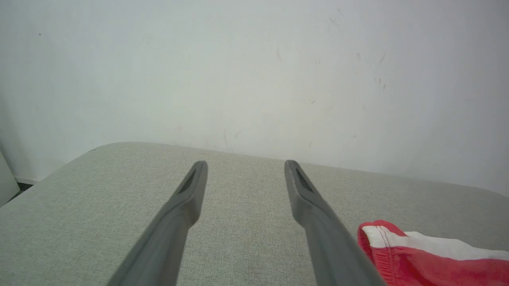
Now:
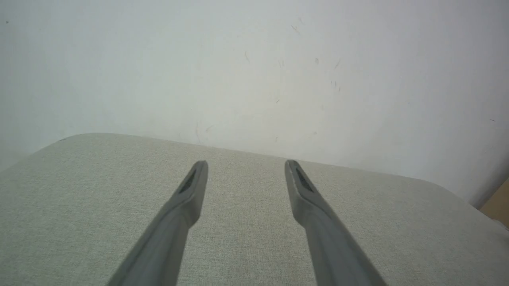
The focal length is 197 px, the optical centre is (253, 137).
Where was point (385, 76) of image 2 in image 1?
[438, 69]
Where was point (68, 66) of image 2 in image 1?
[97, 74]
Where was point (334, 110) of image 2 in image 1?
[377, 110]
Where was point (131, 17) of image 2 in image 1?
[158, 21]
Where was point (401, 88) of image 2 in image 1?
[457, 83]
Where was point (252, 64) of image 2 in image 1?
[284, 64]
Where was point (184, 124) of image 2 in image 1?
[212, 130]
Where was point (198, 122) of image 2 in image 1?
[226, 128]
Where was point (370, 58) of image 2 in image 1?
[420, 50]
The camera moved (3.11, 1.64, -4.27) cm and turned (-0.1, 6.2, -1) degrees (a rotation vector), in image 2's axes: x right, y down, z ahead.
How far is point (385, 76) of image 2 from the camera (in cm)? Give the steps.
Match in image 1: (438, 69)
Lens distortion: too large to triangulate
Depth ≈ 59.4 cm
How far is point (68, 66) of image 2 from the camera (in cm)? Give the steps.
Match in image 1: (97, 74)
Lens distortion: too large to triangulate
Depth ≈ 53.3 cm
